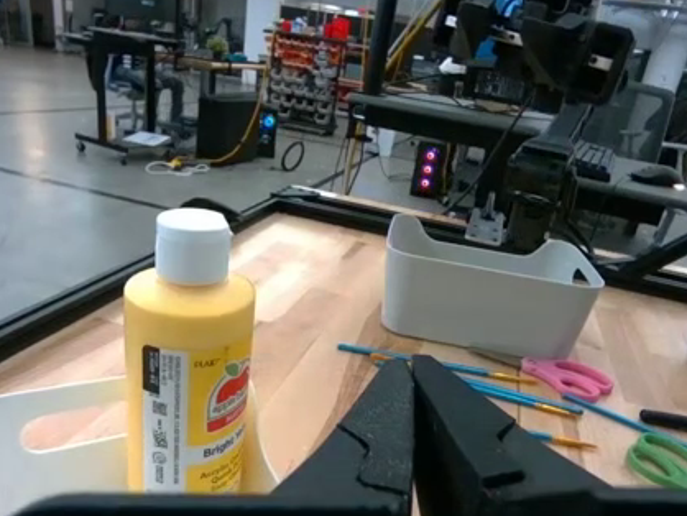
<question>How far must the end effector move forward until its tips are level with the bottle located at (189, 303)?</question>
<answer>That'd be 7.8 cm.</answer>
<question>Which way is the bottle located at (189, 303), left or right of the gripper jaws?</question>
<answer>Left, no doubt.</answer>
